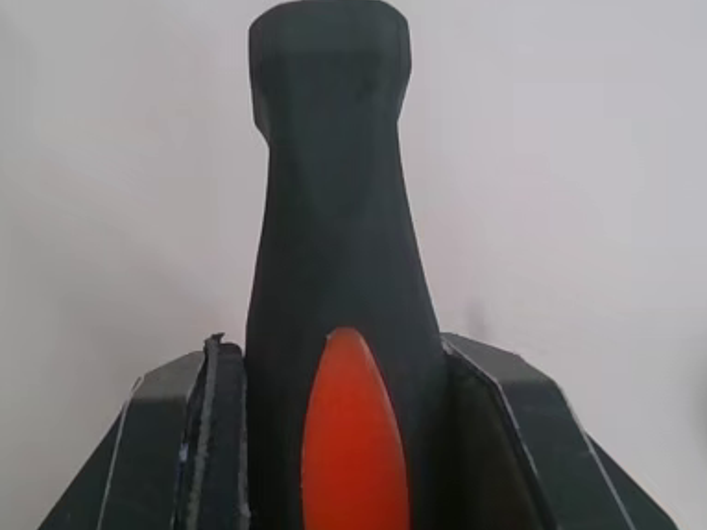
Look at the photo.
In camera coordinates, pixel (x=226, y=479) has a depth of 6.0 cm.
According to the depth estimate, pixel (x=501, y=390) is 7.1 cm from the camera.
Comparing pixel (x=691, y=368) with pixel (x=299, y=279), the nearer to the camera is pixel (x=299, y=279).
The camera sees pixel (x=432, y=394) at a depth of 7.7 cm.
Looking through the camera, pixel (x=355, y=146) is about 8.7 cm away.
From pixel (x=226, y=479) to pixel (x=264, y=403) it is 1.6 cm.
